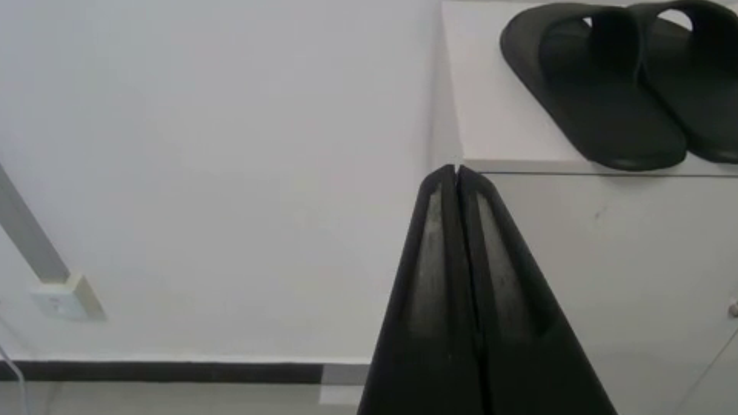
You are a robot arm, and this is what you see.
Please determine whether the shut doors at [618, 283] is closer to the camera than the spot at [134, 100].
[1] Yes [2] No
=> [1] Yes
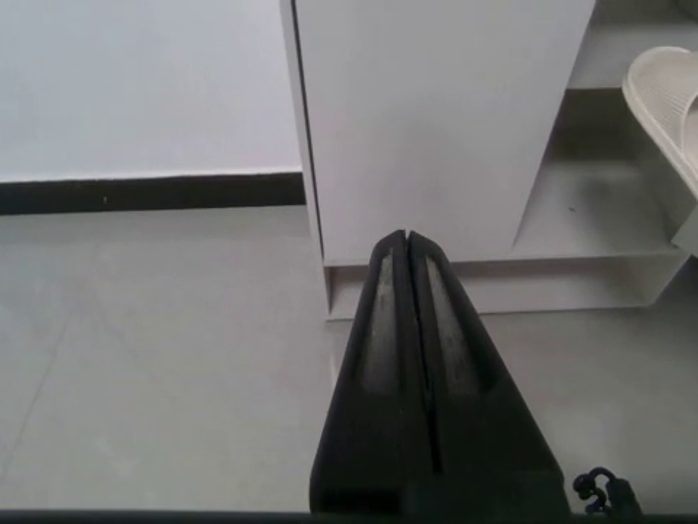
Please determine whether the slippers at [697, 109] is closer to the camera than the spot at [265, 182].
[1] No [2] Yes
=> [2] Yes
